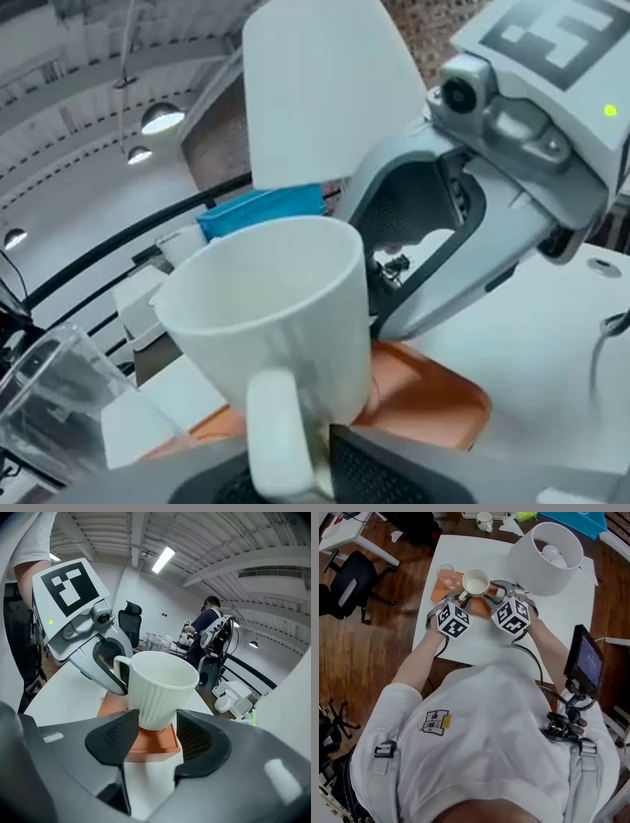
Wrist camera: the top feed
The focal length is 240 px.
Input: How far away from the viewer does the spot at (125, 209) sit? No need to be exact.
Output: 4531 mm
Input: Distance of the spot at (265, 122) from the lens? No need to be exact.
Output: 211 mm
Input: Which one's nearer, the spot at (167, 199) or the spot at (400, 367)?
Output: the spot at (400, 367)
Input: How far away from the viewer does the spot at (272, 125) sit? No need to be exact.
Output: 206 mm
Input: Need the farther of the spot at (298, 133) and the spot at (295, 468) from the camera.
Output: the spot at (298, 133)
